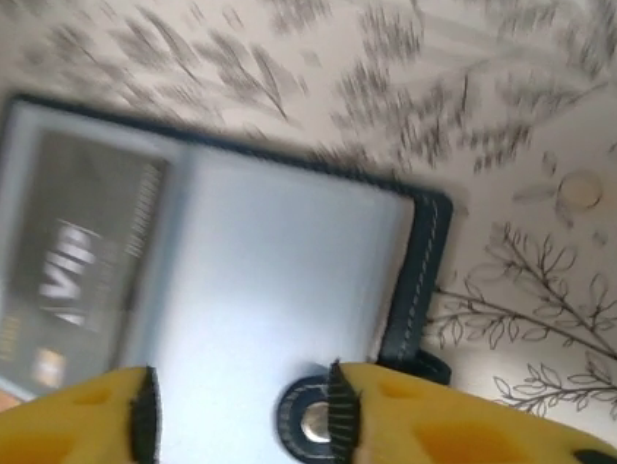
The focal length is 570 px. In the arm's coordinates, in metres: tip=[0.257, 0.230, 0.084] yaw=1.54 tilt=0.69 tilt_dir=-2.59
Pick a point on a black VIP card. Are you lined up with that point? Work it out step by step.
Black VIP card: at (89, 202)
Where the gripper would land, going straight down: (338, 336)
Error right in the image ≈ -0.077 m
Error up in the image ≈ 0.038 m
Image right, in the arm's axes = (cos(yaw), sin(yaw)) = (cos(1.54), sin(1.54)) = (0.031, 1.000)
Image up, in the arm's axes = (-sin(yaw), cos(yaw)) = (-1.000, 0.031)
Move = error right · image right + error up · image up = -0.077 · (0.031, 1.000) + 0.038 · (-1.000, 0.031) = (-0.040, -0.076) m
Target = tip + move = (0.257, 0.230) + (-0.040, -0.076) = (0.217, 0.154) m
Length of the move = √((-0.040)² + (-0.076)²) = 0.086 m
Lined up (within 0.02 m)? 0.086 ≥ 0.02, so no
